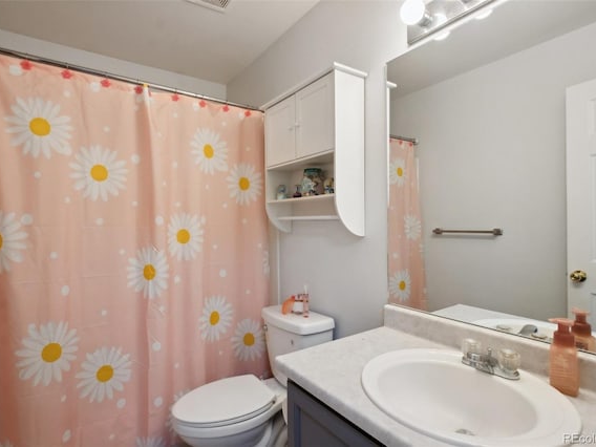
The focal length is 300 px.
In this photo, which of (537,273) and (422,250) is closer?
(537,273)

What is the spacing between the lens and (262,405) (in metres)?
1.32

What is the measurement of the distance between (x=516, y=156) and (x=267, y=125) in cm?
121

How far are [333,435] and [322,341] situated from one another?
27.9 inches

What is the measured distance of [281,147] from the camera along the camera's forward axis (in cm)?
161

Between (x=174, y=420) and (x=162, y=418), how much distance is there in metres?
0.33

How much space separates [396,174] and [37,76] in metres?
1.55

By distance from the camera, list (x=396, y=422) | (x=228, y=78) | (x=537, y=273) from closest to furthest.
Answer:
(x=396, y=422) < (x=537, y=273) < (x=228, y=78)

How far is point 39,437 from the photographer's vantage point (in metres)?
1.25

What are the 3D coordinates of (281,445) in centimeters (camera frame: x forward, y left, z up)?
(137, 7, -100)

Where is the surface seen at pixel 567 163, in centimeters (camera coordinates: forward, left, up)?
(83, -73, 16)

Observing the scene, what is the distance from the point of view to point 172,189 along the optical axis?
5.11 feet

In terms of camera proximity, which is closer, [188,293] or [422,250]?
[422,250]

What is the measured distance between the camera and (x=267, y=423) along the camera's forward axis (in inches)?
54.4

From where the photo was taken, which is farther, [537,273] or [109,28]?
[109,28]

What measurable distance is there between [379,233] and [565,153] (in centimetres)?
65

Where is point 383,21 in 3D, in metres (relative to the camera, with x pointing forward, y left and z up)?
(1.28, -0.36, 0.85)

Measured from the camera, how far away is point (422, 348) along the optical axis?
3.32 ft

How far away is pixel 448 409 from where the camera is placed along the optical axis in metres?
0.85

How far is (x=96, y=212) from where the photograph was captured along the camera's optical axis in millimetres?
1384

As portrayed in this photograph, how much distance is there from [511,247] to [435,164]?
383 millimetres

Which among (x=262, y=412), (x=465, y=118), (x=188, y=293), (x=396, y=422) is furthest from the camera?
(x=188, y=293)

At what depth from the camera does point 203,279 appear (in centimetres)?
166
